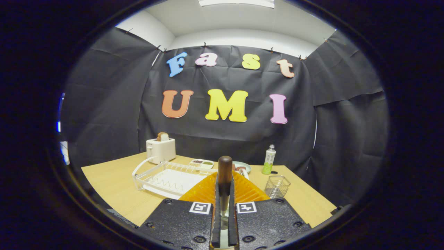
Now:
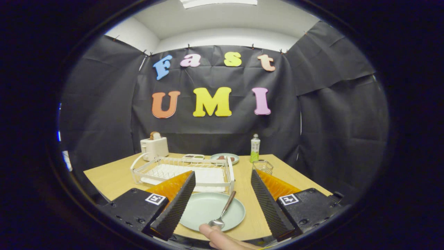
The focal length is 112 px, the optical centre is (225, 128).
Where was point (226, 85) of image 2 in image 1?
[243, 88]
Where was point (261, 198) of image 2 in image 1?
on the gripper
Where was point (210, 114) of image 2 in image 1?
[223, 118]
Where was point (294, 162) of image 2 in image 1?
[304, 174]
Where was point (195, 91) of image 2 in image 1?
[209, 92]
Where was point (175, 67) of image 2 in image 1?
[189, 65]
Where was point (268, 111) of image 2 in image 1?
[285, 121]
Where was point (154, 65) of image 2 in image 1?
[168, 61]
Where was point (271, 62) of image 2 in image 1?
[290, 68]
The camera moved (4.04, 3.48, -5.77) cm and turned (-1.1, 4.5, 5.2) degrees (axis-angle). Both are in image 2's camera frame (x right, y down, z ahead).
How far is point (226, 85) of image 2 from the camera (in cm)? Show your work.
In image 1: (243, 88)
Lens distortion: too large to triangulate
Depth by eye ~ 98.4 cm
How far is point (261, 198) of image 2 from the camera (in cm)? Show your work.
In image 1: it moves with the camera, so can't triangulate
Depth by eye ~ 9.2 cm
